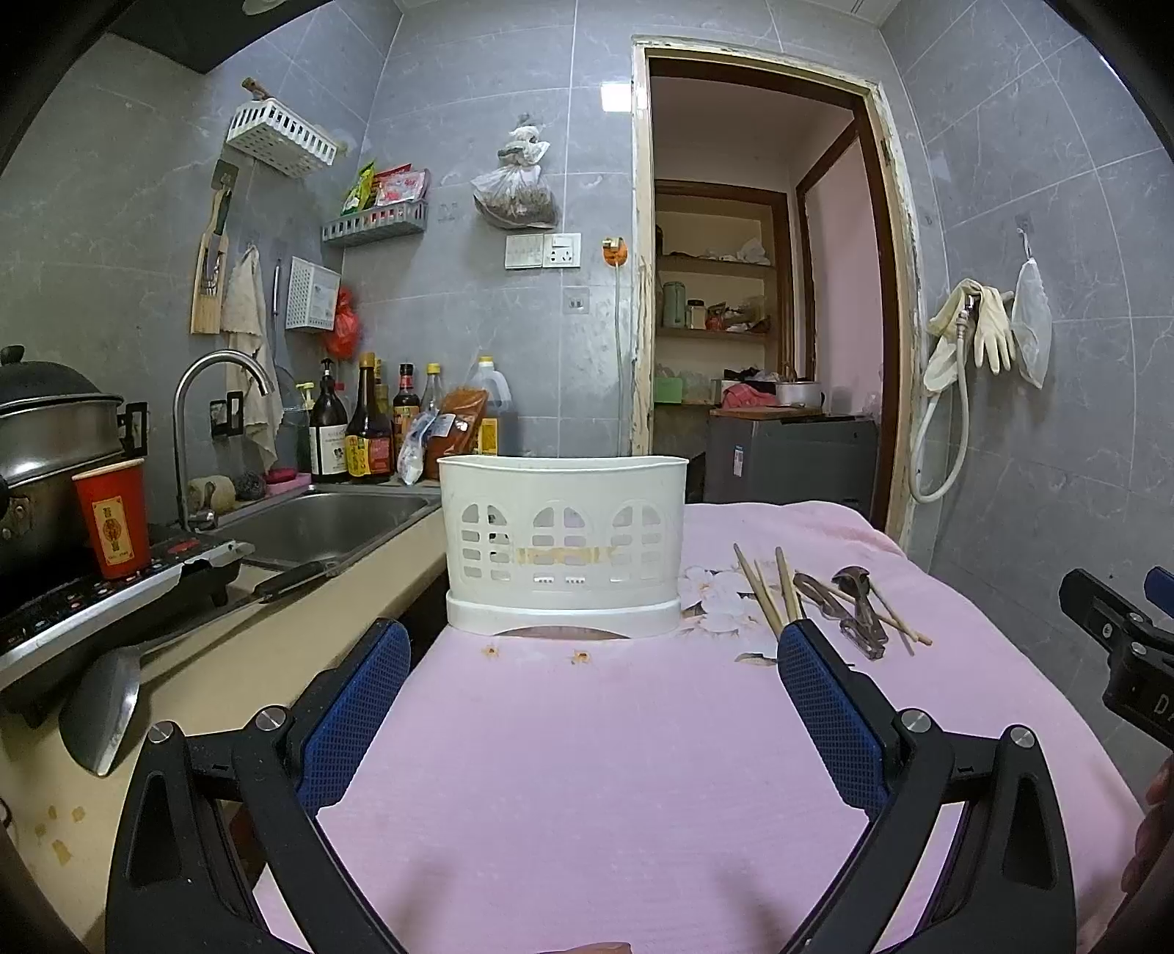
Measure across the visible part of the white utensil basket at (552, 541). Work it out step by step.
True size ≈ 17.8 cm
Opposite edges: (446, 545), (680, 546)
Size in the image = sqrt((680 - 446)^2 + (546 - 545)^2) = 234 px
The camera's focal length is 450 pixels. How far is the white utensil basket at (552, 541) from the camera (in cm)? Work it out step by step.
Distance = focal length * true size / size in the image = 450 * 17.8 / 234 = 34.2 cm
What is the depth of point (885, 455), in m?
1.051
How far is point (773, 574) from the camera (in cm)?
44.3
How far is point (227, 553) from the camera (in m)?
0.284
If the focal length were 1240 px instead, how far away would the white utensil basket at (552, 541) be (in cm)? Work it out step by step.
Distance = focal length * true size / size in the image = 1240 * 17.8 / 234 = 94.3 cm
